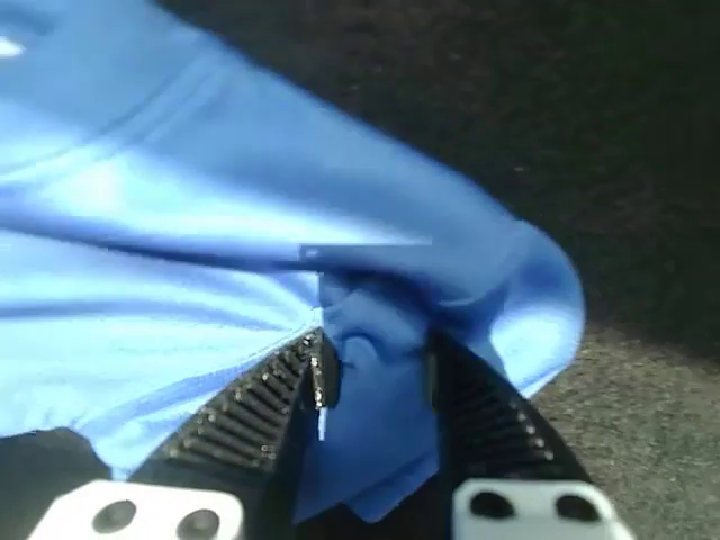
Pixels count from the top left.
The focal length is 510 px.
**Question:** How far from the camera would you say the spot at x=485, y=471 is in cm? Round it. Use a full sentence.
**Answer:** From the lens, the spot at x=485, y=471 is about 8 centimeters away.

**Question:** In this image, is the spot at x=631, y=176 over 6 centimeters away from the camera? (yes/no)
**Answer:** Yes.

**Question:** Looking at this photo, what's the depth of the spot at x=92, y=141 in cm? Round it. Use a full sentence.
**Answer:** The distance from the camera to the spot at x=92, y=141 comes out to 12 centimeters.

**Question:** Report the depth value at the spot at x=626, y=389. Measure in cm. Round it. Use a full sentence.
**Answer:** Relative to the camera, the spot at x=626, y=389 sits at a depth of 12 centimeters.

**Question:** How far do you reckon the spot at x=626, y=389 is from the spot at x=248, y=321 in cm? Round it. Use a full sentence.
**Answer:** A straight line from the spot at x=626, y=389 to the spot at x=248, y=321 would be 9 centimeters long.

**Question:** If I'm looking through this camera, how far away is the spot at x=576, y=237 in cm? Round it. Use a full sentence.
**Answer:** The spot at x=576, y=237 appears at a camera distance of 11 centimeters.

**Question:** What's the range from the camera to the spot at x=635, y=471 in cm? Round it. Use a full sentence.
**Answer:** The camera is separated from the spot at x=635, y=471 by 13 centimeters.

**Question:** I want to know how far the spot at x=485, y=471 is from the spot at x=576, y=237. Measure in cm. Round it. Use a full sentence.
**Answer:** The spot at x=485, y=471 and the spot at x=576, y=237 are 6 centimeters apart.

